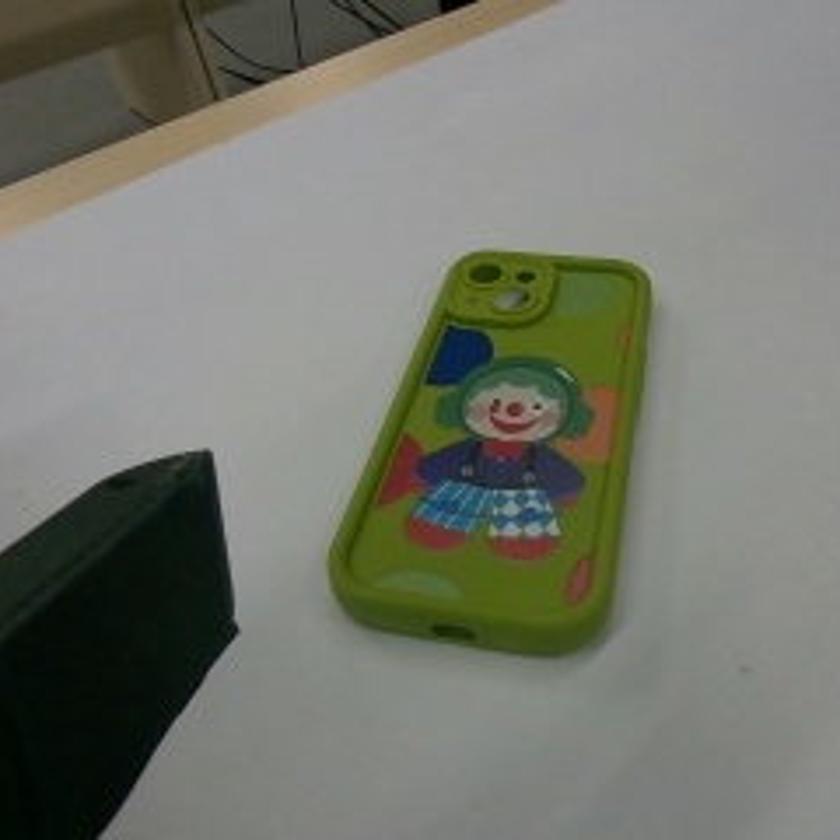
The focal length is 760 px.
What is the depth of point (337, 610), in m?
0.206
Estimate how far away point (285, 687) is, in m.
0.191
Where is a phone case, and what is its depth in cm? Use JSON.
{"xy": [481, 530], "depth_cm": 20.9}
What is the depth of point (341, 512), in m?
0.229
